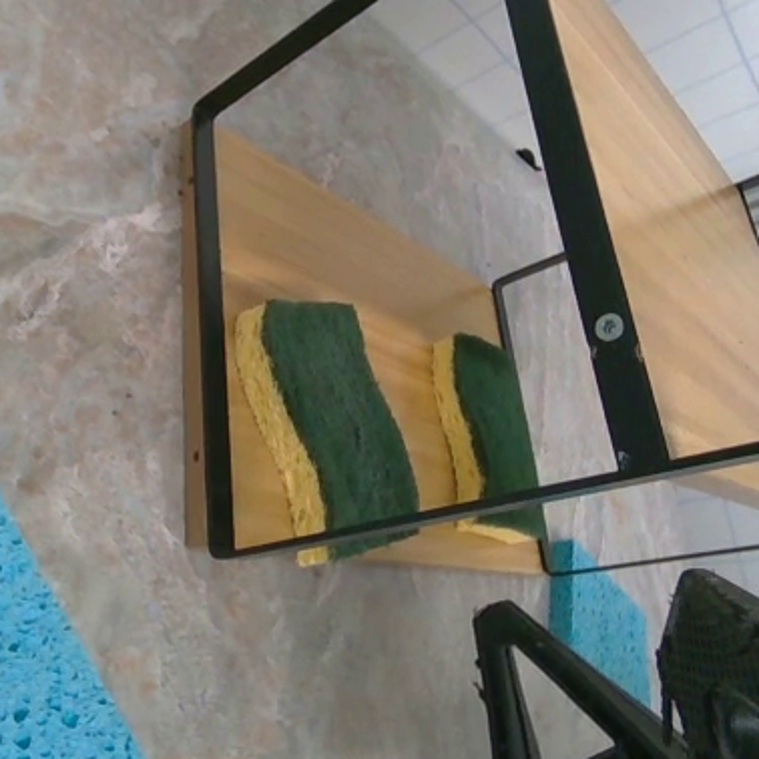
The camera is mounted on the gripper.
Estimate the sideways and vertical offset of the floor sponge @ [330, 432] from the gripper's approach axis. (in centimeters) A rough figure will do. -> Right: 2 centimeters, then down: 11 centimeters
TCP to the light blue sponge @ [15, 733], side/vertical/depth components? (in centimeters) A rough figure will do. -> Left: 7 centimeters, then down: 12 centimeters, then forward: 7 centimeters
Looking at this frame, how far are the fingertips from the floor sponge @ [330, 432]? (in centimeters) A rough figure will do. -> 24 centimeters
